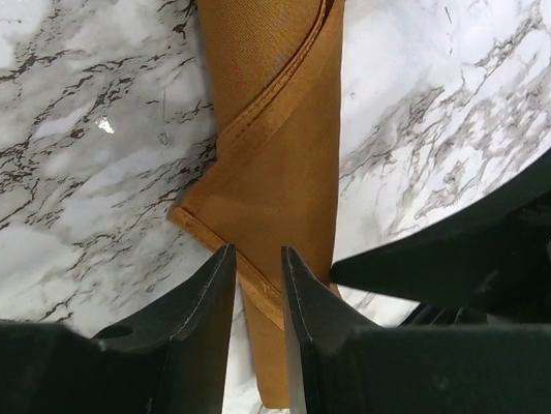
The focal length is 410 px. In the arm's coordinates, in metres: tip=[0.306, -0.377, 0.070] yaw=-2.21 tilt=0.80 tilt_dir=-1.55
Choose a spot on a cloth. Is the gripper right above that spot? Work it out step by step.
Cloth: at (270, 4)
Going straight down, the gripper lands at: (199, 215)
Error right in the picture ≈ 0.019 m
Error up in the picture ≈ 0.084 m
Picture right, in the arm's axes = (cos(yaw), sin(yaw)) = (cos(-2.21), sin(-2.21)) = (-0.597, -0.803)
Picture up, in the arm's axes = (-sin(yaw), cos(yaw)) = (0.803, -0.597)
Move = error right · picture right + error up · picture up = 0.019 · (-0.597, -0.803) + 0.084 · (0.803, -0.597) = (0.056, -0.065) m
Goal = tip + move = (0.306, -0.377) + (0.056, -0.065) = (0.362, -0.442) m
Length of the move = √(0.056² + (-0.065)²) = 0.086 m
Lined up (within 0.02 m)? 0.086 ≥ 0.02, so no
